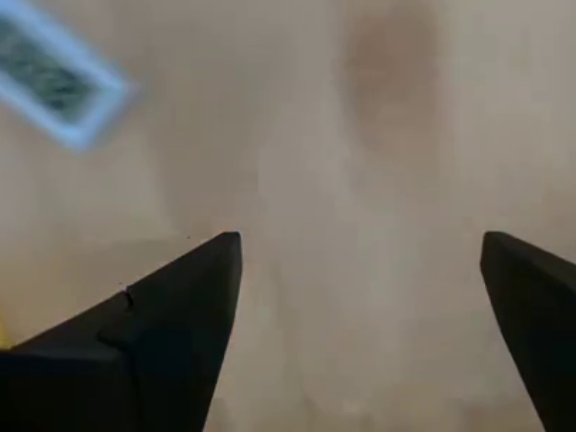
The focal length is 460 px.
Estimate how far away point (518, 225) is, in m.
0.247
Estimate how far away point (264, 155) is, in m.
0.219
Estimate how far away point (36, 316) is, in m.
0.239
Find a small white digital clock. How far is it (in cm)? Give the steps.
Position in the image: (3, 41)
Opposite edges: (6, 103), (63, 27)
Span in pixels = √((63 − 6)² + (103 − 27)²) = 95 px
Real span ≈ 4.0 cm
Distance from the camera = focal length × real span ÷ span in pixels = 460 × 4.0 ÷ 95 = 19.4 cm
